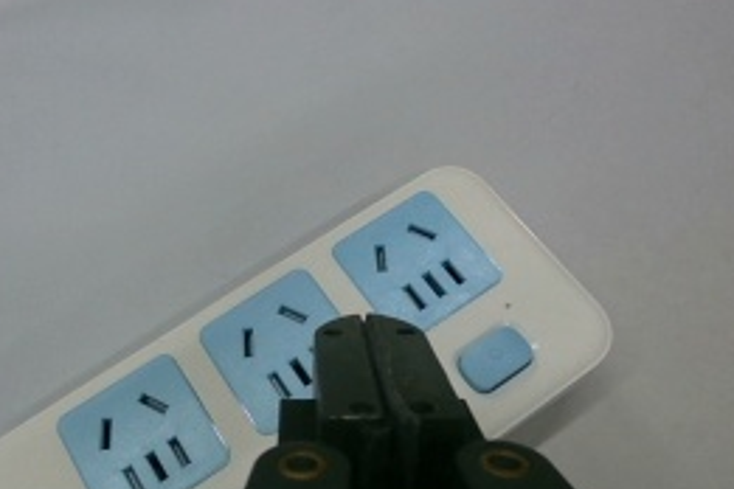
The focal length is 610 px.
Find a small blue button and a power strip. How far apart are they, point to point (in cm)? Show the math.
Small blue button: pixel (499, 355), depth ≈ 15.3 cm
Power strip: pixel (122, 467), depth ≈ 14.9 cm
Gap in the image plane ≈ 9.7 cm
Depth gap = 15.3 − 14.9 = 0.4 cm
Straight-line distance = √(gap in the image plane² + depth gap²) = √(9.7² + 0.4²) = 9.7 cm
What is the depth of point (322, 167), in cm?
21.3
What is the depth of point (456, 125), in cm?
21.7
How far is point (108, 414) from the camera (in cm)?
15.4
